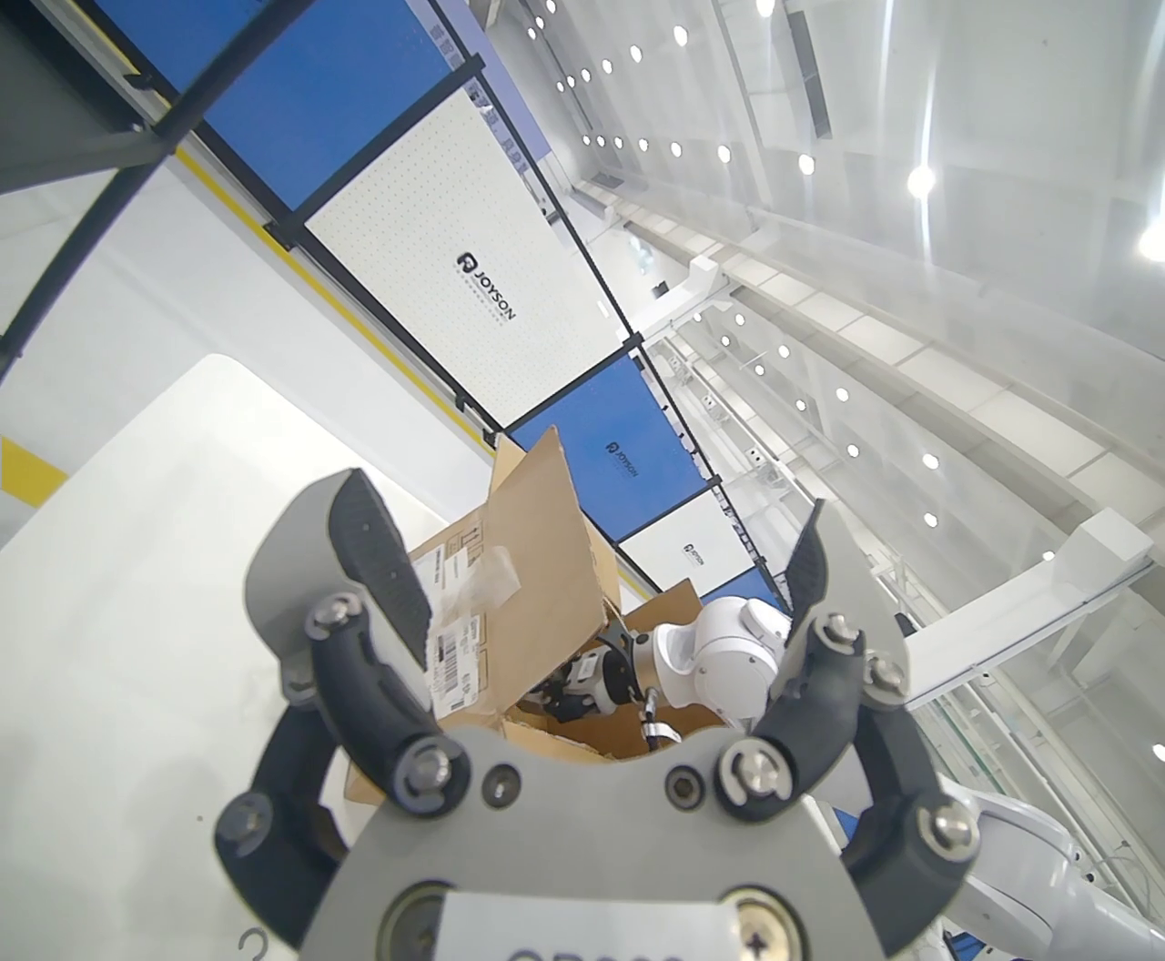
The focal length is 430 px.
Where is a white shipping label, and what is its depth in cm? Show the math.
Pixel: (455, 682)
Endpoints: (452, 712), (454, 622)
Size in the image = sqrt((454 - 452)^2 + (712 - 622)^2) = 90 px
Real size ≈ 7.5 cm
Depth = focal length * real size / size in the image = 430 * 7.5 / 90 = 35.8 cm
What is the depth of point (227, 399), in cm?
44.2
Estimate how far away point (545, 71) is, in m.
7.313
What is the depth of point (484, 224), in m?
2.121
